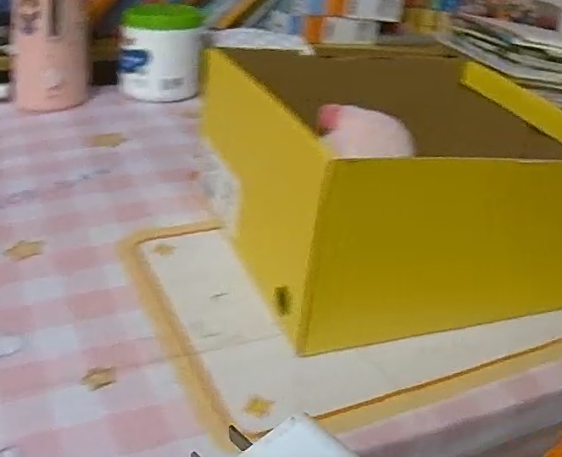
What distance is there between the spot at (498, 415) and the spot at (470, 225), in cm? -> 10.8 cm.
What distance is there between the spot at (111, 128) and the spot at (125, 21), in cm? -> 14.1 cm.
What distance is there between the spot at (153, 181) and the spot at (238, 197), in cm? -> 13.2 cm.
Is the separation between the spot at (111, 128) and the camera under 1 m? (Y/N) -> Y.
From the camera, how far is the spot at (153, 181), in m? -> 0.531 m.
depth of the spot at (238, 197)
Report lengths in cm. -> 42.6 cm.
